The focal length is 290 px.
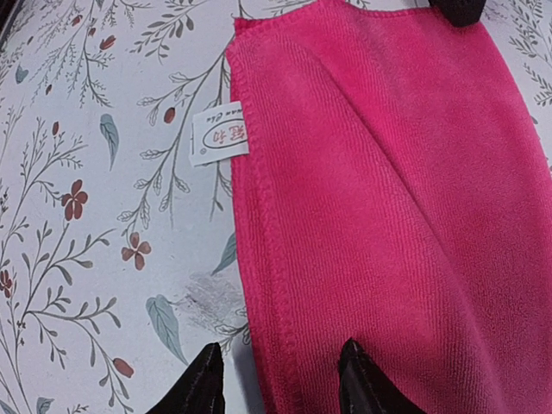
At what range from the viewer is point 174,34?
13.5 cm

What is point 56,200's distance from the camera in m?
0.12

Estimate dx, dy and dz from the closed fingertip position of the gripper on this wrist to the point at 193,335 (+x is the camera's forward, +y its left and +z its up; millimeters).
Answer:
(13, 35, 1)

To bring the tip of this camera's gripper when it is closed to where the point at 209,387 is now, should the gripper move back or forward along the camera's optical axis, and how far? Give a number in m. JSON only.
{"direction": "back", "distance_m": 0.019}

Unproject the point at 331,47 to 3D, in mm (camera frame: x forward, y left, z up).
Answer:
(114, -24, 68)

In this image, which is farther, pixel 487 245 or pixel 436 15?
pixel 436 15

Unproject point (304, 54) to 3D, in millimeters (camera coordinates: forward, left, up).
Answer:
(116, -12, 65)

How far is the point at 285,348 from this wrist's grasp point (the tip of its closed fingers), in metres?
0.004

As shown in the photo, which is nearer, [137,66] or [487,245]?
[487,245]

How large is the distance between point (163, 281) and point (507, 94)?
179 millimetres

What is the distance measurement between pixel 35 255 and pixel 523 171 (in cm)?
24.2

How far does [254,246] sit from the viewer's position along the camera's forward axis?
108mm

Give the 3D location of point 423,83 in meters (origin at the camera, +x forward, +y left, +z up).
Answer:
(0.111, -0.064, 0.053)

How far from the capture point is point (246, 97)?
0.382 feet

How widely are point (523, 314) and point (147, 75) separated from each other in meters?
0.21

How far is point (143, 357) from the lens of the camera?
0.10m

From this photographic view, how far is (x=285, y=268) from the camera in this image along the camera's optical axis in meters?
0.10

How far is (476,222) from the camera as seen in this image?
0.318 ft

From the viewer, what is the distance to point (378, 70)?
0.11m

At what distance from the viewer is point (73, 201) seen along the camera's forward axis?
0.399 feet

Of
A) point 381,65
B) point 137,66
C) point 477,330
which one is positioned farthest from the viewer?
point 137,66

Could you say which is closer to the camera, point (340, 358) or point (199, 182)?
point (340, 358)

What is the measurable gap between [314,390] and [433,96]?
0.13 m

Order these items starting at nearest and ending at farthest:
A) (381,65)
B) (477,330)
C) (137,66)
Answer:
(477,330) < (381,65) < (137,66)

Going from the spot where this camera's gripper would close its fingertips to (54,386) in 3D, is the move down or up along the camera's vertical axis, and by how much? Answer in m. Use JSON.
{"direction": "down", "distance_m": 0.045}

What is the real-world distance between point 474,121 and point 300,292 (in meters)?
0.10

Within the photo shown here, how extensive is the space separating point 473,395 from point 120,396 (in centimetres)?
15.1
